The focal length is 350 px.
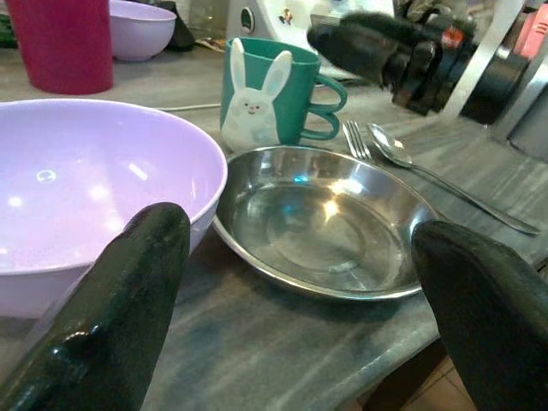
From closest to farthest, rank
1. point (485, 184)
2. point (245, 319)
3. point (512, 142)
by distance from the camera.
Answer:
point (245, 319), point (512, 142), point (485, 184)

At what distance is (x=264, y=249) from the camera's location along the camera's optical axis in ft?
0.702

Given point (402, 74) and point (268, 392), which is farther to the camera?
point (402, 74)

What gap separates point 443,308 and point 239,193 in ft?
0.569

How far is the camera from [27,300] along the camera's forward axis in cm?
10.9

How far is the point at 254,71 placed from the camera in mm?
252

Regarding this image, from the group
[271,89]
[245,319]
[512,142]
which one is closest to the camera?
[245,319]

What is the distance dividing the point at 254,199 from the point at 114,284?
18.7 centimetres

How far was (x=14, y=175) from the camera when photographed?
183 mm

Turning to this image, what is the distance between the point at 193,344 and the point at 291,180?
5.93 inches

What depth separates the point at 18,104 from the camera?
0.183 metres

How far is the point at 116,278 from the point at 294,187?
0.212 m

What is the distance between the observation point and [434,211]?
0.239 metres

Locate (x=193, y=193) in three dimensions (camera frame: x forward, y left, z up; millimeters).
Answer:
(192, 47, 6)

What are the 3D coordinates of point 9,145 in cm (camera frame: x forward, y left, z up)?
(18.2, 14.2, 3.2)

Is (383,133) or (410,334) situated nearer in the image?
(410,334)

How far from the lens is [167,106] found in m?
0.380

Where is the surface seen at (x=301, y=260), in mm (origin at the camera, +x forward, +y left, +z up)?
(216, -14, -34)

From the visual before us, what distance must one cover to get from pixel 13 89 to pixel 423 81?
381mm

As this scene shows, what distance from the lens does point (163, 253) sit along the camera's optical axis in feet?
0.247

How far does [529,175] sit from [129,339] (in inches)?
18.80

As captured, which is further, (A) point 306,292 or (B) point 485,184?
(B) point 485,184

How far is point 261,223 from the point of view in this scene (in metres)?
0.232
